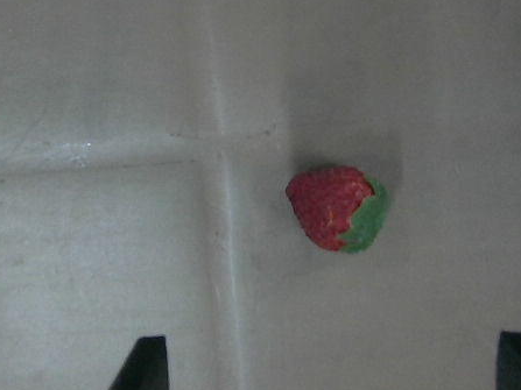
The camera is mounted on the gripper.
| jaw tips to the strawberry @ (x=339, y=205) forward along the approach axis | 2.4 cm |
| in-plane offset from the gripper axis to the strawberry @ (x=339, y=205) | 0.5 cm right, then 3.8 cm up |
